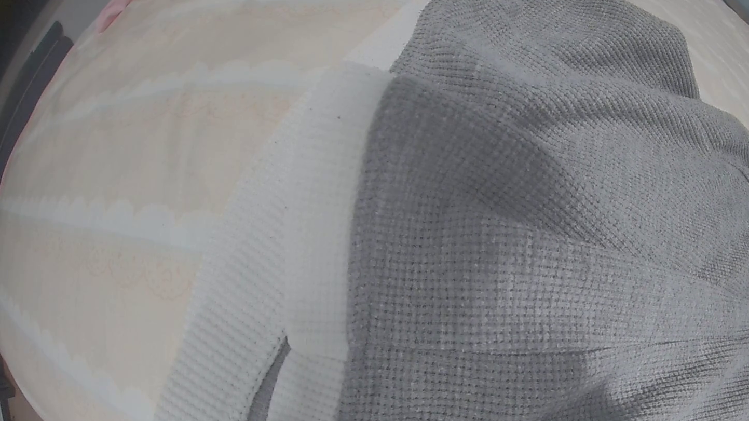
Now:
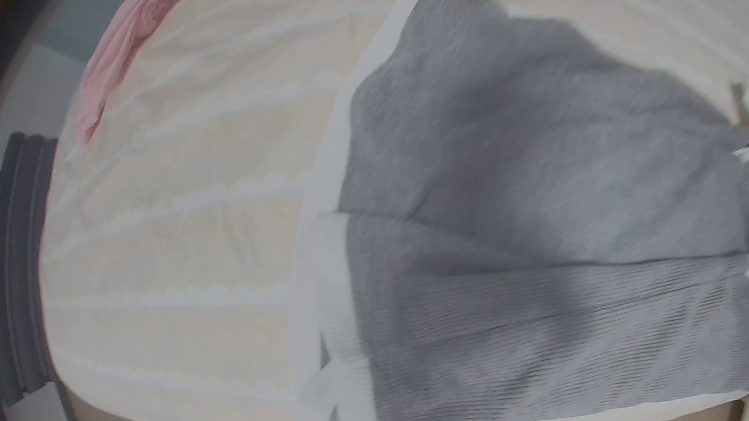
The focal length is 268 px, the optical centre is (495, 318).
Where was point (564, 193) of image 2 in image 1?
[660, 200]
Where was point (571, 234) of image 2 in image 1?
[668, 250]
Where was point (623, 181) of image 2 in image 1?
[707, 208]
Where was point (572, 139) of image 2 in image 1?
[667, 145]
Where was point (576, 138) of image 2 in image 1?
[670, 146]
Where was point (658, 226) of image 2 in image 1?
[737, 266]
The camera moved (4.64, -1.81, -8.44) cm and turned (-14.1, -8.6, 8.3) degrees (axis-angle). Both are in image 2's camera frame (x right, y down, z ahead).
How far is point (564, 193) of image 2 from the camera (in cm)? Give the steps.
Match in image 1: (660, 200)
Lens distortion: too large to triangulate
Depth by eye ≈ 17.6 cm
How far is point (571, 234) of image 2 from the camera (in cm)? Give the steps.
Match in image 1: (668, 250)
Lens distortion: too large to triangulate
Depth by eye ≈ 18.1 cm
